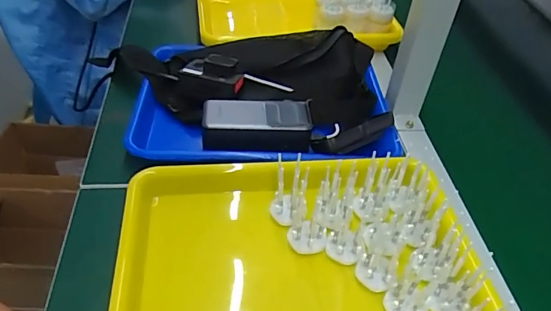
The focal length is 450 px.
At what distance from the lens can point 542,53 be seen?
1.366 metres

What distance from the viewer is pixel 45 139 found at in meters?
1.019

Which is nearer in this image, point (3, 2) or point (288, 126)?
point (288, 126)

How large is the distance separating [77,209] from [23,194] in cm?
47.1

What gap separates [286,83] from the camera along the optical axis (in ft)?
2.067

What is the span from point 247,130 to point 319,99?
0.135 m

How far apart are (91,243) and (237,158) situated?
0.608 ft

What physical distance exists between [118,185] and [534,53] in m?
1.320

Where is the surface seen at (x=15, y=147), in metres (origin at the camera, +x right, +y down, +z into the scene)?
(-0.586, -0.017, 1.002)

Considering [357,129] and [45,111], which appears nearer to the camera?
[357,129]

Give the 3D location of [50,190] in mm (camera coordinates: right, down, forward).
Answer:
(-448, 69, 882)

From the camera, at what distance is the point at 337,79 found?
2.098 ft

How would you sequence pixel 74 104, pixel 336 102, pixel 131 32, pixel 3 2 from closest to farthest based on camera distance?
pixel 336 102 → pixel 131 32 → pixel 3 2 → pixel 74 104

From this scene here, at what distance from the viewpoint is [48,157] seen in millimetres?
1056

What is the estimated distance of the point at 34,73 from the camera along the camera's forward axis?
3.254 ft

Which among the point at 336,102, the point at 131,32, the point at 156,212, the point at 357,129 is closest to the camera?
the point at 156,212

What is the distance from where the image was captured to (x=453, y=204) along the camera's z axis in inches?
16.56

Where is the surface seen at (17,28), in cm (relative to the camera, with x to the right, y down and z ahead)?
(-55.4, -27.1, 95.7)

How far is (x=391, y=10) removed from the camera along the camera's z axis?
732mm

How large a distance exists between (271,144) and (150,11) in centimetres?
43.2

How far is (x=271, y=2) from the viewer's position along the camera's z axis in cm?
88.4

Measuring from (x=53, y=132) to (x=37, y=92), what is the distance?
108 mm

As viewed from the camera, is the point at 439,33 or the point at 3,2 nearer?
the point at 439,33
